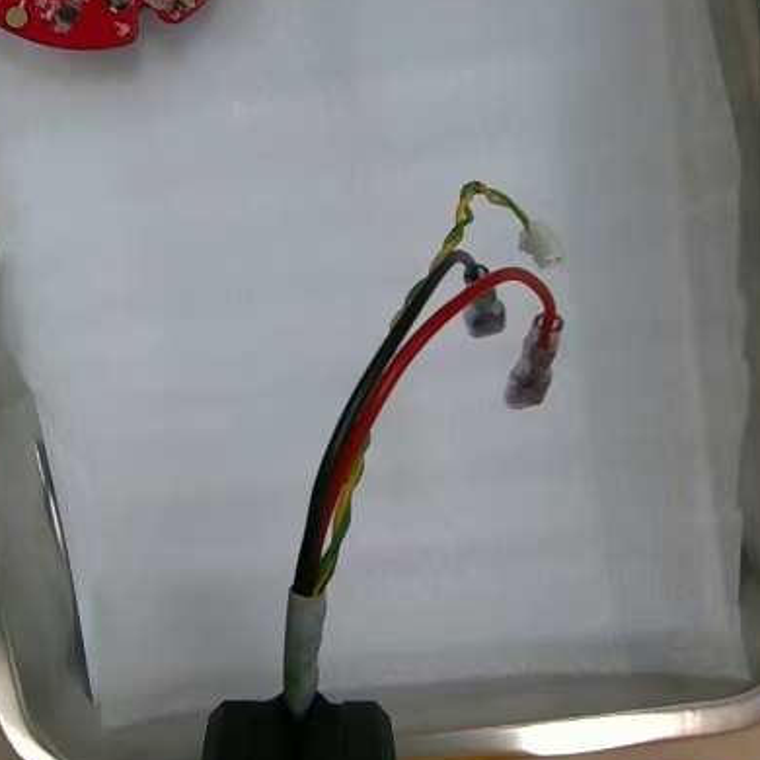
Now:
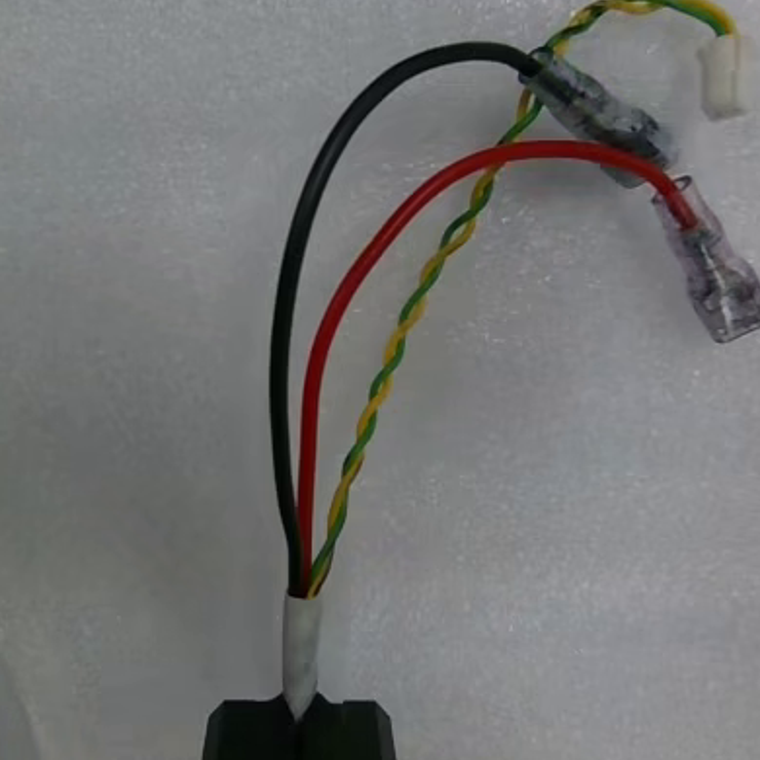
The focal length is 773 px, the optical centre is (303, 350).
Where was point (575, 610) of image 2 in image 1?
[315, 376]
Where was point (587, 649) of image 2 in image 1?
[326, 395]
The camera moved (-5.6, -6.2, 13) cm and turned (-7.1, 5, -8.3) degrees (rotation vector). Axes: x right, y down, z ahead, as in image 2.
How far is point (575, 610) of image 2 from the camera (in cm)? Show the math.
In image 1: (315, 376)
Lens distortion: small
Without the rotation = (315, 376) rotated by (7.1, -5, 8.3) degrees = (251, 277)
Disparity in y = 277 - 610 = -333 px
Pixels from centre = 277 - 350 = -73 px
Depth = (focal length · move down - pixels from centre · move ahead) / disparity = (773 · (-6.2) - (-73) · 13) / (-333) = (-4792.6 - (-949)) / (-333) = -3843.6 / (-333) = 11.5 cm
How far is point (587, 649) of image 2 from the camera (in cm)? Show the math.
In image 1: (326, 395)
Lens distortion: small
Without the rotation = (326, 395) rotated by (7.1, -5, 8.3) degrees = (259, 297)
Disparity in y = 297 - 649 = -352 px
Pixels from centre = 297 - 350 = -53 px
Depth = (focal length · move down - pixels from centre · move ahead) / disparity = (773 · (-6.2) - (-53) · 13) / (-352) = (-4792.6 - (-689)) / (-352) = -4103.6 / (-352) = 11.7 cm
